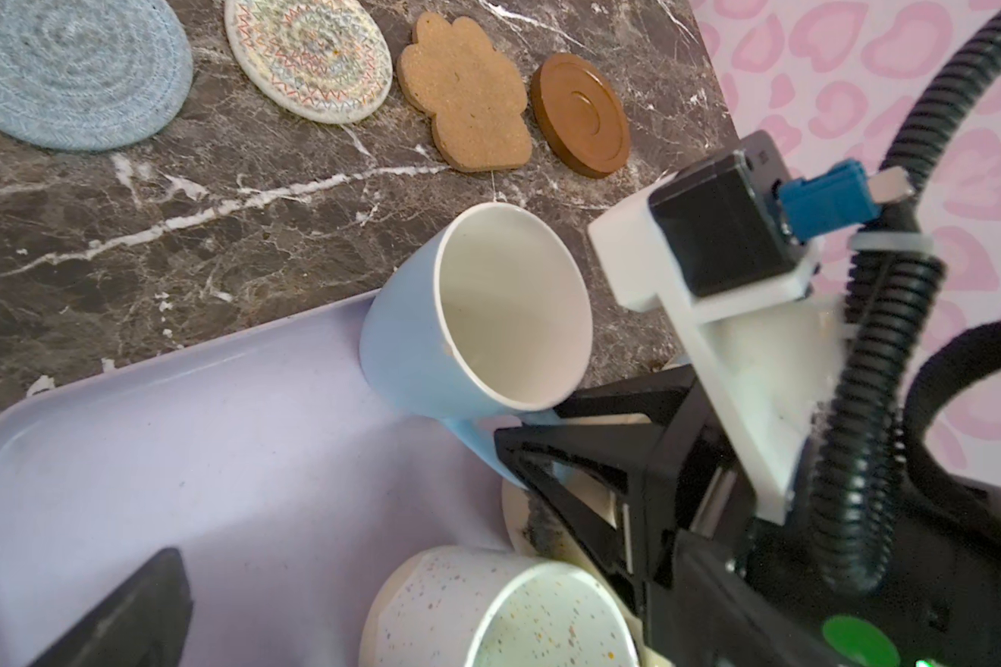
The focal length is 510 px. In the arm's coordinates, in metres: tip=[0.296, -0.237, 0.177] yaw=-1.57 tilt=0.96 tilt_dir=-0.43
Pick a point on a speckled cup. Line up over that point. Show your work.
Speckled cup: at (428, 652)
Going straight down, the gripper lands at: (230, 537)
Error right in the image ≈ 0.058 m
Error up in the image ≈ -0.035 m
Image right, in the arm's axes = (cos(yaw), sin(yaw)) = (cos(-1.57), sin(-1.57)) = (0.001, -1.000)
Image up, in the arm's axes = (-sin(yaw), cos(yaw)) = (1.000, 0.001)
Move = error right × image right + error up × image up = 0.058 × (0.001, -1.000) + (-0.035) × (1.000, 0.001) = (-0.035, -0.058) m
New position = tip + move = (0.296, -0.237) + (-0.035, -0.058) = (0.261, -0.295) m
Length of the move = √((-0.035)² + (-0.058)²) = 0.068 m
Lined up to begin with (within 0.02 m)? 0.068 ≥ 0.02, so no
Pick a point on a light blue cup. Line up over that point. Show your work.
Light blue cup: at (410, 346)
Going straight down, the gripper lands at: (230, 537)
Error right in the image ≈ 0.048 m
Error up in the image ≈ 0.070 m
Image right, in the arm's axes = (cos(yaw), sin(yaw)) = (cos(-1.57), sin(-1.57)) = (0.001, -1.000)
Image up, in the arm's axes = (-sin(yaw), cos(yaw)) = (1.000, 0.001)
Move = error right × image right + error up × image up = 0.048 × (0.001, -1.000) + 0.070 × (1.000, 0.001) = (0.070, -0.048) m
New position = tip + move = (0.296, -0.237) + (0.070, -0.048) = (0.366, -0.285) m
Length of the move = √(0.070² + (-0.048)²) = 0.085 m
Lined up to begin with (within 0.02 m)? 0.085 ≥ 0.02, so no
